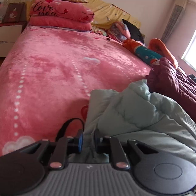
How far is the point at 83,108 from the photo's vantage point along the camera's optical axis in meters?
0.235

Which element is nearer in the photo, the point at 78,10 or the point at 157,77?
the point at 157,77

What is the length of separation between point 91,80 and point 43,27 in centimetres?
88.3

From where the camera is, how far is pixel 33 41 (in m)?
0.429

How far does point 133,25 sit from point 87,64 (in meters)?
1.580

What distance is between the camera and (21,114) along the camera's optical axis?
0.155 metres

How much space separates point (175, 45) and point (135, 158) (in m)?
2.629

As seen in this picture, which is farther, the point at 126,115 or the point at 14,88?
the point at 14,88

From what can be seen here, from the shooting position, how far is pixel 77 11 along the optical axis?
80.5 centimetres

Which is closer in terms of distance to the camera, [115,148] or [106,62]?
[115,148]

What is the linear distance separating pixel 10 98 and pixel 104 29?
1.579 metres

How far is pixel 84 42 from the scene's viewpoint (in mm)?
717

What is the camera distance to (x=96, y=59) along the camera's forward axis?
50.7cm

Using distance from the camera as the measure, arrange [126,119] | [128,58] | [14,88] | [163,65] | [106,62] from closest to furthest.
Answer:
[126,119], [14,88], [163,65], [106,62], [128,58]

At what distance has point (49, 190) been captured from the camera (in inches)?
1.37

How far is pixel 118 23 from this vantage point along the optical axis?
1374mm

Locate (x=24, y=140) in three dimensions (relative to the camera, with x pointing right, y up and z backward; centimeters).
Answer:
(-10.4, -6.0, -12.8)

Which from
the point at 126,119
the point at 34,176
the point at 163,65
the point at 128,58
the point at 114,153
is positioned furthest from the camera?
the point at 128,58

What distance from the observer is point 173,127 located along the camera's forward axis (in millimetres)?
149

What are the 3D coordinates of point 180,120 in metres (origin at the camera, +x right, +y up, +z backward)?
(0.150, -0.037, -0.159)

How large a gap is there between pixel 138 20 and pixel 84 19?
53.10 inches

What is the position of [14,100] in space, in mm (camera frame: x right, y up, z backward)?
(-154, -1, -169)

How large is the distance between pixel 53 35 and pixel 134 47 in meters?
0.779
